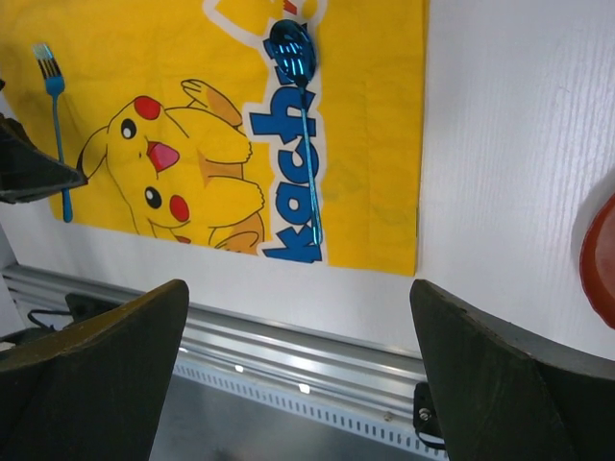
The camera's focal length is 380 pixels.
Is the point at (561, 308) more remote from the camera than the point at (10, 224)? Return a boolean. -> false
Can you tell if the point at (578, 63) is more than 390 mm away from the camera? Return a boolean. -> false
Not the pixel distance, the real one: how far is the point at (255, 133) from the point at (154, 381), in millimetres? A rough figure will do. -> 294
